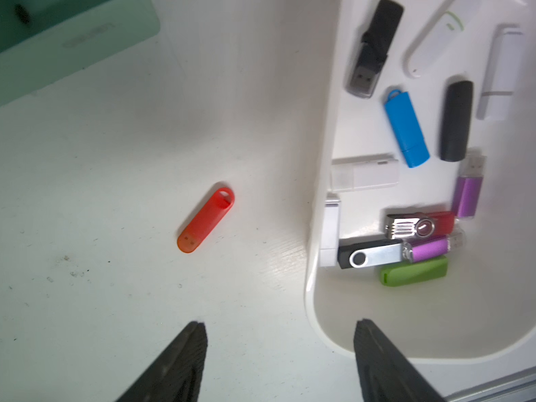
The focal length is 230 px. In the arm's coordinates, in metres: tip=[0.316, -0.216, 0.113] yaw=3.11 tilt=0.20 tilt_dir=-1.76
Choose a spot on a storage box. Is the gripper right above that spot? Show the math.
Storage box: pixel (309, 293)
Where the gripper would land: (279, 229)
Gap right in the image ≈ 0.016 m
Gap up in the image ≈ -0.011 m
Image right, in the arm's axes = (cos(yaw), sin(yaw)) = (cos(3.11), sin(3.11)) = (-1.000, 0.032)
Image up, in the arm's axes = (-sin(yaw), cos(yaw)) = (-0.032, -1.000)
Move = gap right × image right + gap up × image up = 0.016 × (-1.000, 0.032) + (-0.011) × (-0.032, -1.000) = (-0.016, 0.012) m
New position = tip + move = (0.316, -0.216) + (-0.016, 0.012) = (0.300, -0.204) m
Length of the move = √((-0.016)² + 0.012²) = 0.02000 m
Lined up (within 0.02 m)? 0.02000 ≥ 0.02, so no
